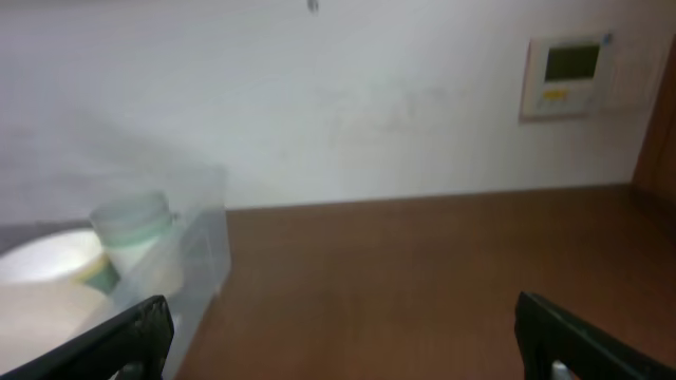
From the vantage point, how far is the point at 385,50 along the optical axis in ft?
1.800

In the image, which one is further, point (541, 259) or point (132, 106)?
point (132, 106)

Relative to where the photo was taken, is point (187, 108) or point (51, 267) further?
point (187, 108)

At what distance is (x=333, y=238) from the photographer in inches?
20.53

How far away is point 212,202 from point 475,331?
0.301m

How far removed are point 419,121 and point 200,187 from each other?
1.225ft

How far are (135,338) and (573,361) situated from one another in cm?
9.7

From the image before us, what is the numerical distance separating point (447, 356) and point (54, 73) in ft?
2.292

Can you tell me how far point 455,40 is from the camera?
0.544 meters

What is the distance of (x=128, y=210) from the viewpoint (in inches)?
14.14

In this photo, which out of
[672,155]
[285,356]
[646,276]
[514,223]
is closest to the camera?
[285,356]

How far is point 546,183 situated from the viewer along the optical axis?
0.641m

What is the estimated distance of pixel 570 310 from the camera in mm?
351

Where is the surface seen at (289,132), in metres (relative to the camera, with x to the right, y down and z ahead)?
(-0.078, -0.098, 0.598)

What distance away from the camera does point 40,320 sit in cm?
32.3

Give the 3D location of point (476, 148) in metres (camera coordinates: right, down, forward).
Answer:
(0.255, -0.073, 0.613)

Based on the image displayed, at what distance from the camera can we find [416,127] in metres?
0.597

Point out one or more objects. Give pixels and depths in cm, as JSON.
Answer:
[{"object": "small panel", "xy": [568, 72], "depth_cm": 56.0}]
